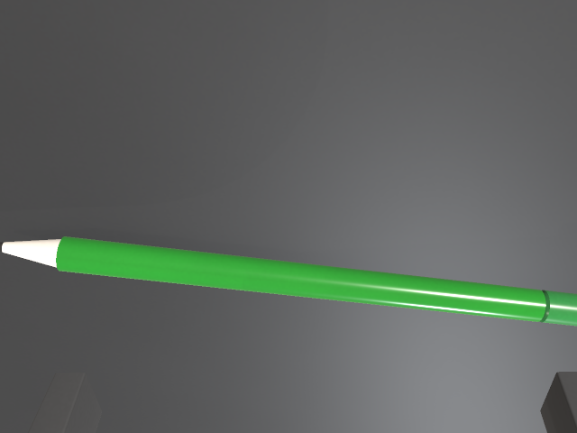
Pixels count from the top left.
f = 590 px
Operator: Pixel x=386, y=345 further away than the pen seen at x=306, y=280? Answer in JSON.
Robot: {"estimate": true}
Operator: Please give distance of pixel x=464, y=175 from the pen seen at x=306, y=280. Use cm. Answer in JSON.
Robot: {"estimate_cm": 4.0}
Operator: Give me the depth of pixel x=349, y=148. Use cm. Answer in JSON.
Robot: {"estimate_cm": 11.1}
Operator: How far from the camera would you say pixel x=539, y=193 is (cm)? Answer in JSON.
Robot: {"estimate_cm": 11.6}
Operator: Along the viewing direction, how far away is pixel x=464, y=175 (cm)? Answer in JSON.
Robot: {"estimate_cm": 11.4}
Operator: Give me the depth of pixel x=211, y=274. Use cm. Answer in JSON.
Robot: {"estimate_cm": 12.7}
